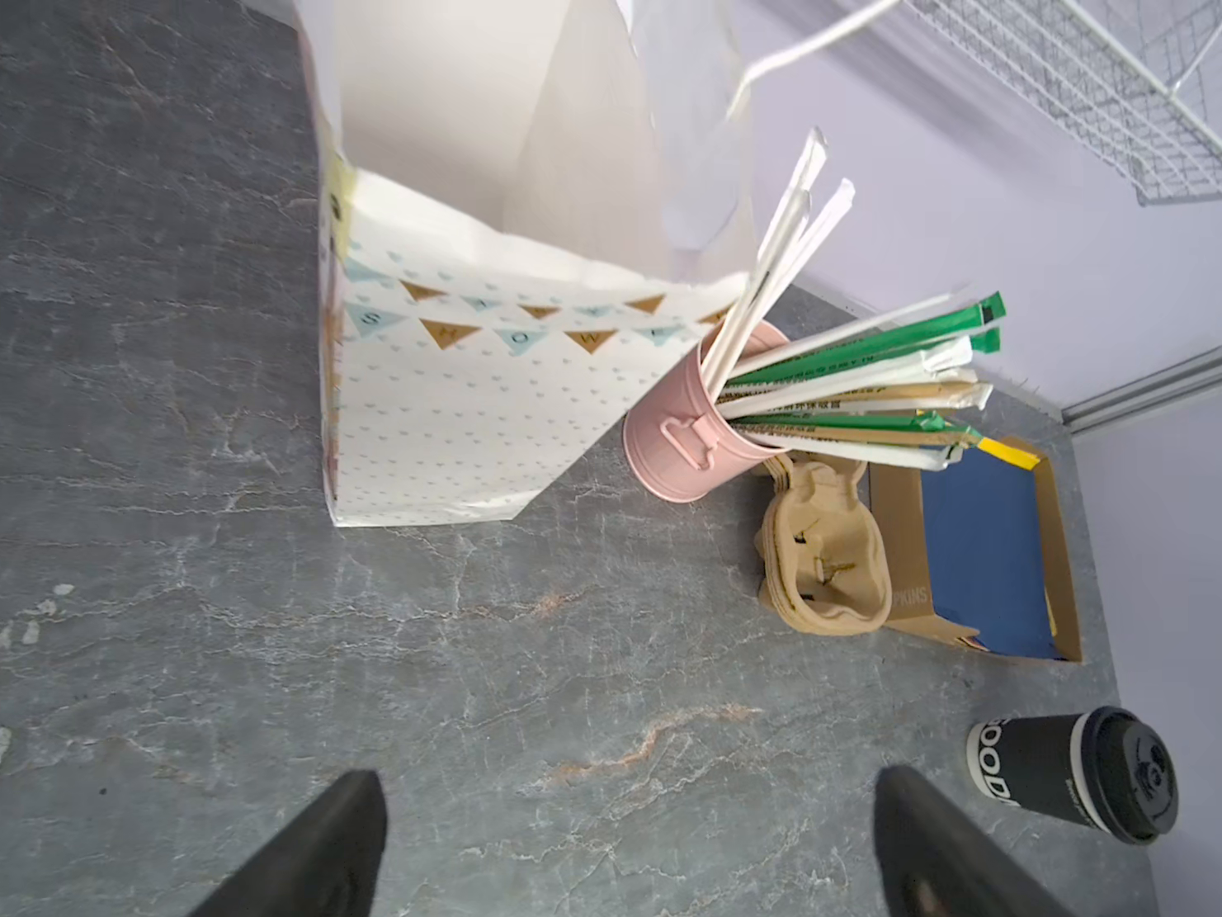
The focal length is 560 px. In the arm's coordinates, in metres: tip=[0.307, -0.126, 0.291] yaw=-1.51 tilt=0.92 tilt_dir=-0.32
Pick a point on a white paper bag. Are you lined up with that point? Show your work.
White paper bag: at (469, 385)
Where the gripper would land if lowered vertically: (406, 747)
Gap right in the image ≈ -0.015 m (measured in the arm's xy plane; from this camera angle, the point appears right of the landing spot)
Gap up in the image ≈ 0.119 m
Image right, in the arm's axes = (cos(yaw), sin(yaw)) = (cos(-1.51), sin(-1.51)) = (0.061, -0.998)
Image up, in the arm's axes = (-sin(yaw), cos(yaw)) = (0.998, 0.061)
Move = gap right · image right + gap up · image up = -0.015 · (0.061, -0.998) + 0.119 · (0.998, 0.061) = (0.118, 0.022) m
Target = tip + move = (0.307, -0.126) + (0.118, 0.022) = (0.425, -0.104) m
Length of the move = √(0.118² + 0.022²) = 0.120 m
Lined up (within 0.02 m)? 0.120 ≥ 0.02, so no
